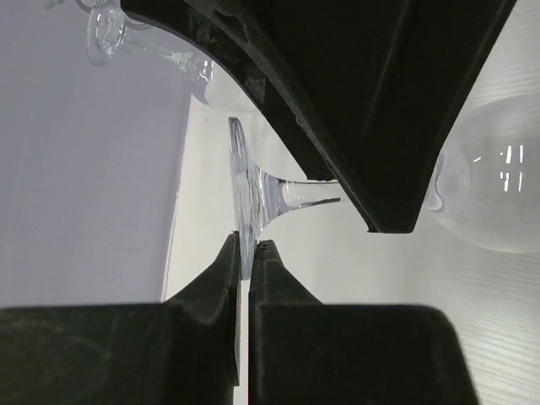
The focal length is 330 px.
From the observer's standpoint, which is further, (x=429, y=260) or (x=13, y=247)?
(x=13, y=247)

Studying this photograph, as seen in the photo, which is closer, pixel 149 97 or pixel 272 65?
pixel 272 65

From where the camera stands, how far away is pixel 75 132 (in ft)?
1.618

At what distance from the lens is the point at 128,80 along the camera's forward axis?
21.58 inches

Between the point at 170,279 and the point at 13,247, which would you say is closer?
the point at 13,247

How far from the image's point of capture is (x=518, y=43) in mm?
285

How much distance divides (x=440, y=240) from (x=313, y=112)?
27.0 cm

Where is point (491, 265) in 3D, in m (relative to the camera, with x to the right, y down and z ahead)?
(0.186, 0.050, 0.278)

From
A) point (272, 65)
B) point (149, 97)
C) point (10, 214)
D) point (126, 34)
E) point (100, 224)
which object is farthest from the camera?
point (149, 97)

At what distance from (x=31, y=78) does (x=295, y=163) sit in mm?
382

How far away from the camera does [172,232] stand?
60.6 cm

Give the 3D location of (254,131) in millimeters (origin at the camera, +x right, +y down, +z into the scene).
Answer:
(-27, -113, 495)

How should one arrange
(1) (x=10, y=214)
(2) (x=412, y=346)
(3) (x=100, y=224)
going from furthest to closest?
(3) (x=100, y=224)
(1) (x=10, y=214)
(2) (x=412, y=346)

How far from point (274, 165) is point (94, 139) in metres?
0.292

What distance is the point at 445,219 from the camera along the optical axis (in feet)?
1.003

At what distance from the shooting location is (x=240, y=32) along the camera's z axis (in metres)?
0.079

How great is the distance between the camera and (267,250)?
12.8 cm

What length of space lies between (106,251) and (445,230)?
49.2 cm

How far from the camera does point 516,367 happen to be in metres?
0.258

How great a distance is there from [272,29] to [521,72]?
30.5 cm

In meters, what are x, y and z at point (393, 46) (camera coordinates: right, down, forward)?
(0.031, -0.040, 0.083)

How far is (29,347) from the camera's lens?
33mm

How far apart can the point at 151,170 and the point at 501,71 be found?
51.6 centimetres
